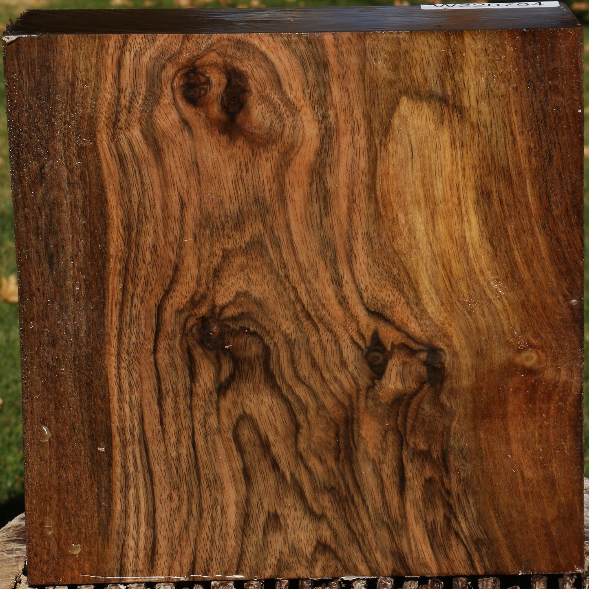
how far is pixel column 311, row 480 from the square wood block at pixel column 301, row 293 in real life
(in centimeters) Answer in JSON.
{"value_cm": 5.4}
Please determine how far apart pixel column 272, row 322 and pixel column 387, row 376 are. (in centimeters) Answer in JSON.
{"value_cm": 3.5}
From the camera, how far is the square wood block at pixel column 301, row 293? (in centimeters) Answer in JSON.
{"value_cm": 29.3}
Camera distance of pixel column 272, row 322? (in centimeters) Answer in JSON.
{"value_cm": 29.6}
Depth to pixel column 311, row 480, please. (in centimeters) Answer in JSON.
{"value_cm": 30.6}
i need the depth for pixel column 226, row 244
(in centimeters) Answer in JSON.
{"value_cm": 28.9}
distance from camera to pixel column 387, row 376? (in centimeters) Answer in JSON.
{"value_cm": 29.9}
